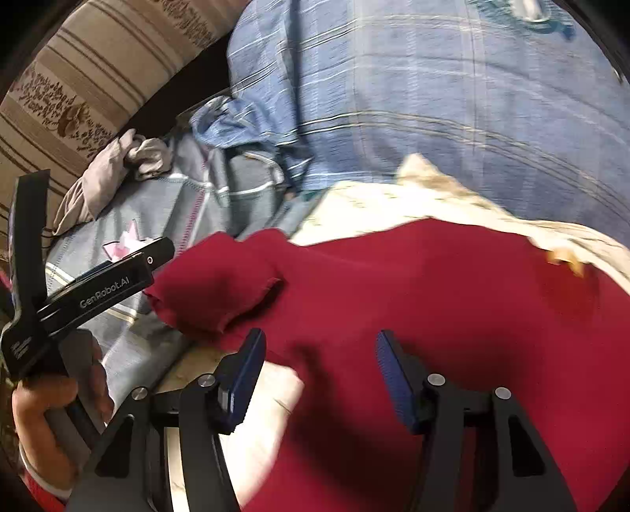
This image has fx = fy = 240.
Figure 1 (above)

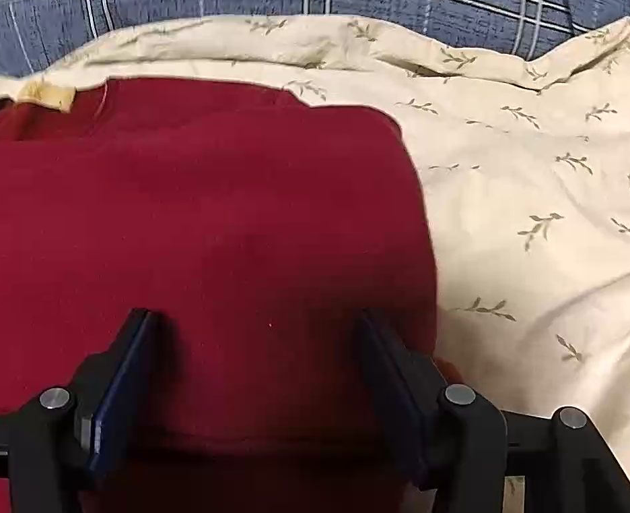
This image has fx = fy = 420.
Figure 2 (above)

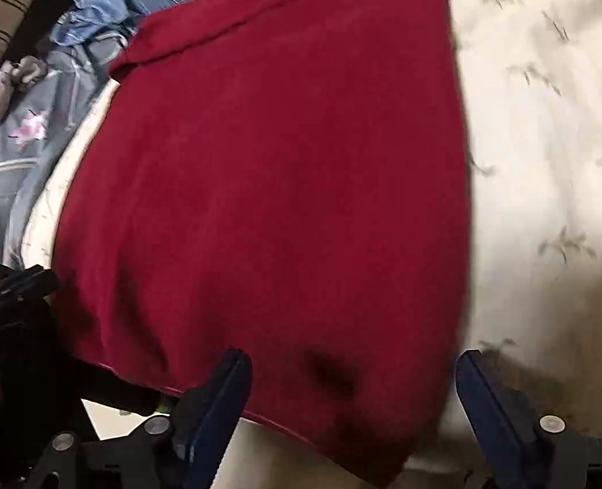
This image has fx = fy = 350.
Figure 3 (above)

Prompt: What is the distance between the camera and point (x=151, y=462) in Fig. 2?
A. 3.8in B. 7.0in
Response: A

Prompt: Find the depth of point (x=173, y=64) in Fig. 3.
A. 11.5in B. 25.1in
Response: A

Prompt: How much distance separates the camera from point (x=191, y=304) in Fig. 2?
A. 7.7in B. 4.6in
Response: B

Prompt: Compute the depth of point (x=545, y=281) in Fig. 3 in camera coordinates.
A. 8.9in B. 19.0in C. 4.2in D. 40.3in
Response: C

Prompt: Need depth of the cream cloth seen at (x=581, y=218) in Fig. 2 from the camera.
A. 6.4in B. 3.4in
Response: A

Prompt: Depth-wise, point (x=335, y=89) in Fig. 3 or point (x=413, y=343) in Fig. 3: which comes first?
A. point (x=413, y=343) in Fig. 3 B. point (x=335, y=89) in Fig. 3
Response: A

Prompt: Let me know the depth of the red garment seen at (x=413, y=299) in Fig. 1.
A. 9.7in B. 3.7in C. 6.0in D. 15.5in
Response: C

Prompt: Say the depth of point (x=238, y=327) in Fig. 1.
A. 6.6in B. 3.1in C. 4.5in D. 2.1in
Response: A

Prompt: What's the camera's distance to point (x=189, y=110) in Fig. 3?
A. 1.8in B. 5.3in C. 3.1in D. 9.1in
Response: D

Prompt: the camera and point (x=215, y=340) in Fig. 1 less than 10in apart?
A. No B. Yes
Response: B

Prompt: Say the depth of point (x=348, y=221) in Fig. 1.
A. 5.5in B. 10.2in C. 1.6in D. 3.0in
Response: B

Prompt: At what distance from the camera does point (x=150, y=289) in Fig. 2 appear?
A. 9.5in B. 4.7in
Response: B

